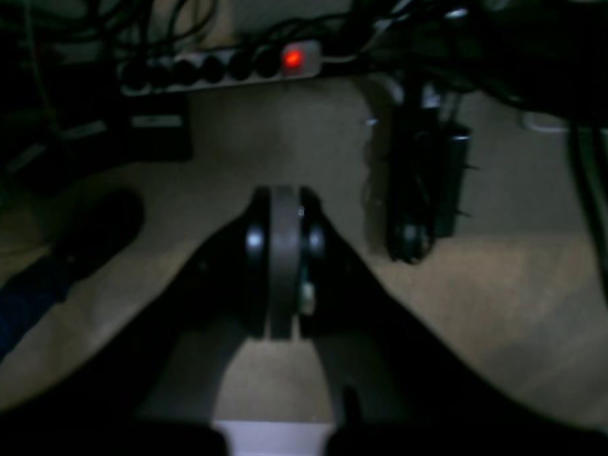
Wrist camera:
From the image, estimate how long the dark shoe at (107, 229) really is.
about 16.5 cm
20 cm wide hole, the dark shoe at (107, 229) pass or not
yes
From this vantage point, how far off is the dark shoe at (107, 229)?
about 62.7 cm
